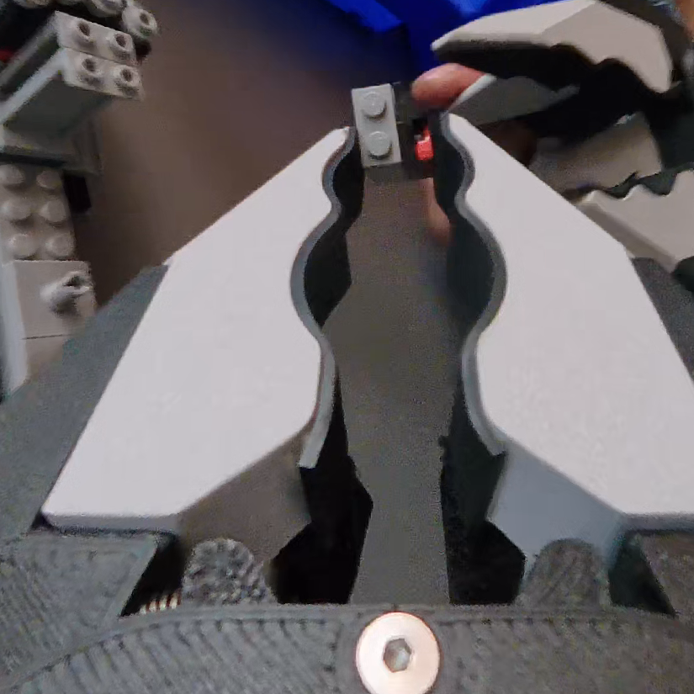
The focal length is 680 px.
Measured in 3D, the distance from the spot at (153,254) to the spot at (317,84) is 13 cm.
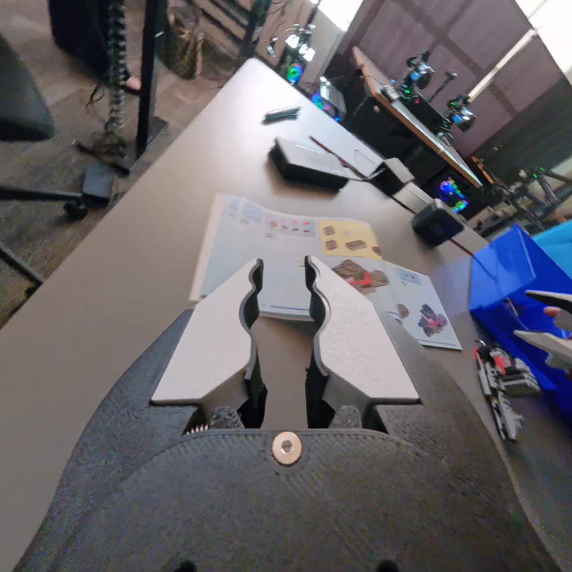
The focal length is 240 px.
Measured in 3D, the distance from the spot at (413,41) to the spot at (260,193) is 372 cm.
